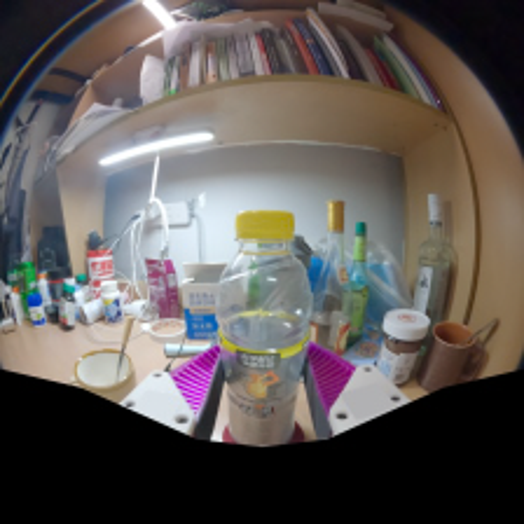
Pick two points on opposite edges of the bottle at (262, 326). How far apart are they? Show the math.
Actual size: about 4.6 cm
Endpoints: (219, 322), (308, 332)
Size in pixels = sqrt((308 - 219)^2 + (332 - 322)^2) = 90 px
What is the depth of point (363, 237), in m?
0.351
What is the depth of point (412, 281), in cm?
45.5
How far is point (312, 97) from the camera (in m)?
0.249
